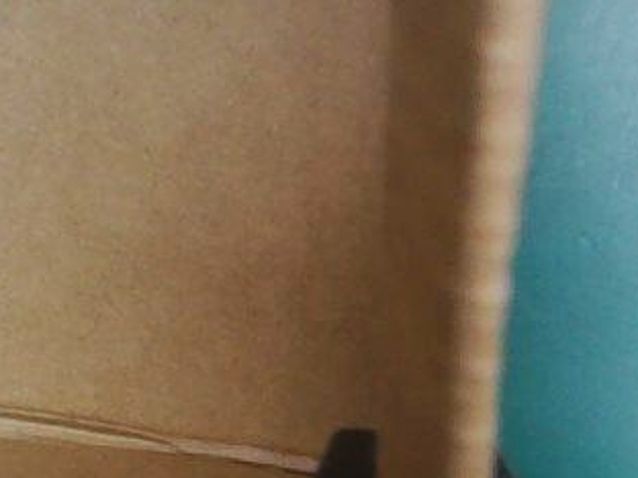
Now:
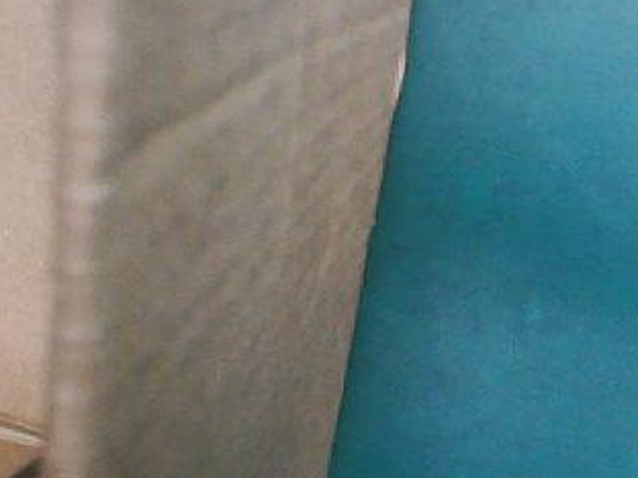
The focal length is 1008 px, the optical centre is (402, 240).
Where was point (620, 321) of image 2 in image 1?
[517, 378]
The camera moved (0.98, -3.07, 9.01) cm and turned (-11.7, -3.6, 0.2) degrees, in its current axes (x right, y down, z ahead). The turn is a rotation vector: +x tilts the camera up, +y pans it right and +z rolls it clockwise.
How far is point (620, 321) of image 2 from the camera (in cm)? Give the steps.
Same point in image 1: (517, 378)
Lens distortion: small
Corrected for the turn = (517, 378) rotated by (11.7, 3.6, -0.2) degrees = (581, 171)
Parallax in y = 171 − 321 = -150 px
Pixels from centre = 171 − 240 = -69 px
Depth = (focal length × move down − pixels from centre × move ahead) ÷ parallax = (1008 × (-3.07) − (-69) × 9.01) ÷ (-150) = (-3094.56 − (-621.69)) ÷ (-150) = -2472.87 ÷ (-150) = 16.5 cm
